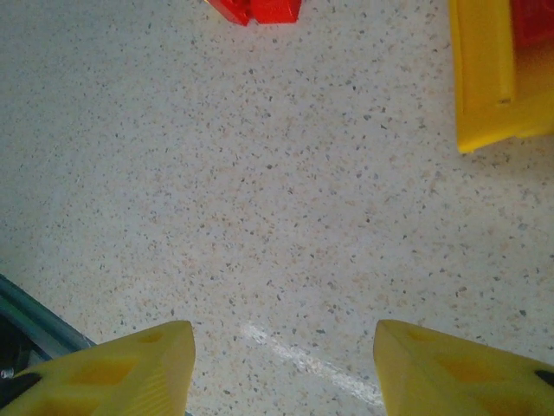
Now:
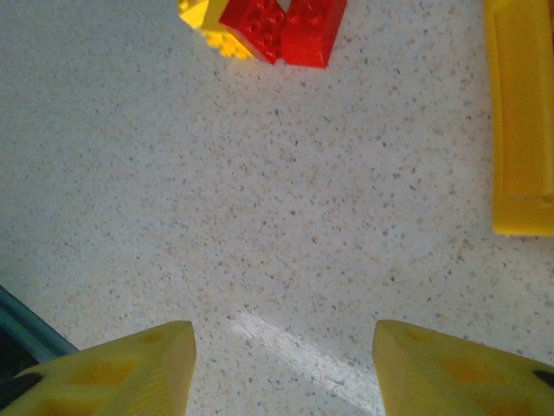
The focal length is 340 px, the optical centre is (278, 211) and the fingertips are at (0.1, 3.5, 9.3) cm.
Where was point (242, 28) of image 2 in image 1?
out of view
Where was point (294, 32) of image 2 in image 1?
out of view
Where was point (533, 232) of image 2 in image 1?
[495, 138]
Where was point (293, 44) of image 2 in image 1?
[263, 2]
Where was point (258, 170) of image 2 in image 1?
[235, 130]
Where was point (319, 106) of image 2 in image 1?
[291, 59]
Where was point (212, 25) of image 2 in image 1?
out of view
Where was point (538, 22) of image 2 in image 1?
out of view
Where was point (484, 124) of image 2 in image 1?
[450, 55]
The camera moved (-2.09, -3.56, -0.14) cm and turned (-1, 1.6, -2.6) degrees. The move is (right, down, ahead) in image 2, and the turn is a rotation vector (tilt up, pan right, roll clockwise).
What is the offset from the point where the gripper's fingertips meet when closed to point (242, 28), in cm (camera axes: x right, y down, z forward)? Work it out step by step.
Match in image 1: out of view, so can't triangulate
Estimated depth ≈ 21.2 cm
Right of the camera = (x - centre x) × depth / focal length = (242 - 278) × 21.2 / 340 = -2.2 cm
Down from the camera = (y - centre y) × depth / focal length = (28 - 211) × 21.2 / 340 = -11.4 cm
Offset = (right, down, depth) - fingertips = (-2.2, -11.4, 21.2) - (0.1, 3.5, 9.3) = (-2.3, -14.9, 11.9) cm
Is that point where the fingertips would close? no
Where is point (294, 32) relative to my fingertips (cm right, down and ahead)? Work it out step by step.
Match in image 1: out of view, so can't triangulate
Estimated depth ≈ 22.0 cm
Right of the camera = (x - centre x) × depth / focal length = (294 - 278) × 22.0 / 340 = 1.0 cm
Down from the camera = (y - centre y) × depth / focal length = (32 - 211) × 22.0 / 340 = -11.6 cm
Offset = (right, down, depth) - fingertips = (1.0, -11.6, 22.0) - (0.1, 3.5, 9.3) = (0.9, -15.1, 12.7) cm
Is that point where the fingertips would close? no
